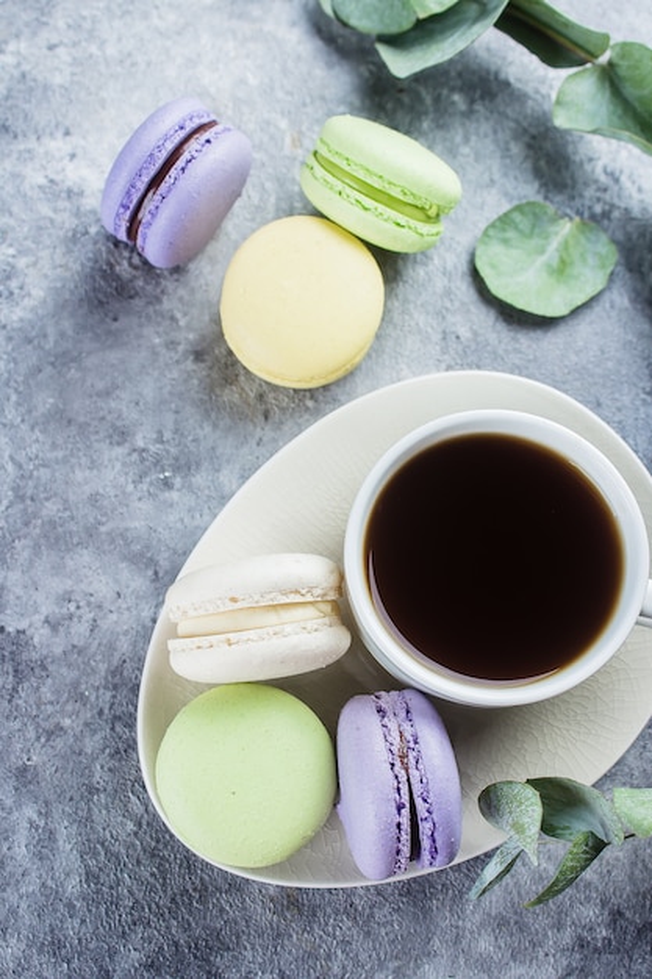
[request] Q: distance between the light green macaron at (246,774) and the cream macaron at (257,618) in cm?
[reply] 4.0cm
[request] Work out how far the yellow macaron at (302,302) is from the purple macaron at (397,784). In cm, please.
[reply] 12.8cm
[request] Find the distance between point (315,477) and the macaron shell at (372,790). In cm, please.
[reply] 8.1cm
[request] Checking: how far is the purple macaron at (397,784) from my camera right now in cm?
[reply] 41.4cm
[request] the depth at point (321,779) in cm?
[reply] 42.5cm
[request] Let me know the depth of the light green macaron at (246,774). In cm, please.
[reply] 42.1cm
[request] From this vantage point, how far off is the macaron shell at (372,790) in cm?
[reply] 41.0cm
